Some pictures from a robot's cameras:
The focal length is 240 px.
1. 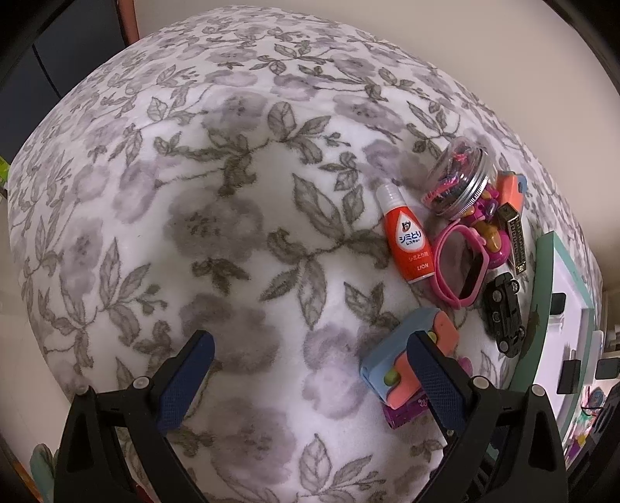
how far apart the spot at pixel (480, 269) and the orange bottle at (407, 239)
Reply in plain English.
I'd say 6.7 cm.
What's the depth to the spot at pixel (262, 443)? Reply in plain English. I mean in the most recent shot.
The camera is 12.4 cm from the spot at pixel (262, 443).
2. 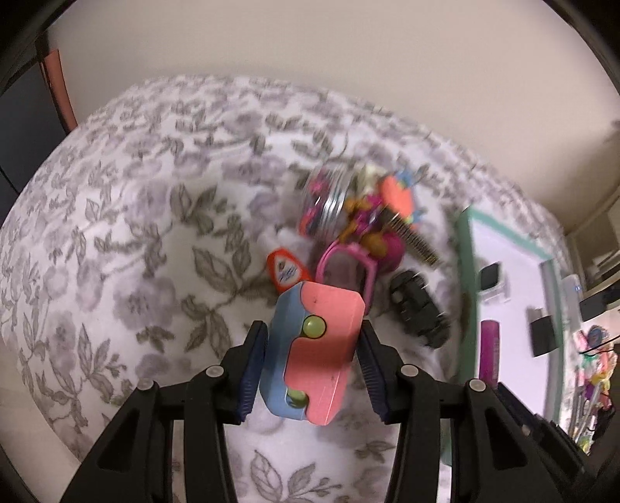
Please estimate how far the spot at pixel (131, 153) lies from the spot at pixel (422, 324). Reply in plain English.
Straight line: 44.3 cm.
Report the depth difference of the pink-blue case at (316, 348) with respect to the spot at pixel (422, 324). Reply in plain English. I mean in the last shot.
-7.9 cm, approximately.
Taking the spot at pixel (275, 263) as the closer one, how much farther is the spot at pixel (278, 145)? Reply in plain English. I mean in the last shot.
Close to 9.1 cm.
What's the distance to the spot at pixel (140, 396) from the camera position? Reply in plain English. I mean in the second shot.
The spot at pixel (140, 396) sits about 5.8 cm away.
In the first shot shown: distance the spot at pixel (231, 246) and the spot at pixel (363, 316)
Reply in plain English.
That's roughly 10.1 cm.
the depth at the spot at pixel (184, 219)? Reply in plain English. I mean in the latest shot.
22.3 cm, roughly.
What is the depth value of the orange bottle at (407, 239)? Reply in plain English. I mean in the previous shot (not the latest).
It's 15.4 cm away.
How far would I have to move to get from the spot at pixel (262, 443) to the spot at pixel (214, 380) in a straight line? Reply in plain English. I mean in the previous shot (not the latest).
About 5.5 cm, straight-line.
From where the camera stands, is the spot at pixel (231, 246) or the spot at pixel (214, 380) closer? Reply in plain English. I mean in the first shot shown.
The nearer one is the spot at pixel (214, 380).
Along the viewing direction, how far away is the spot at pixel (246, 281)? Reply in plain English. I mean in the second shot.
That's 20.4 cm.
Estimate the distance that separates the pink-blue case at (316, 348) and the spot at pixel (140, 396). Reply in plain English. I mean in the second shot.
Just about 7.7 cm.
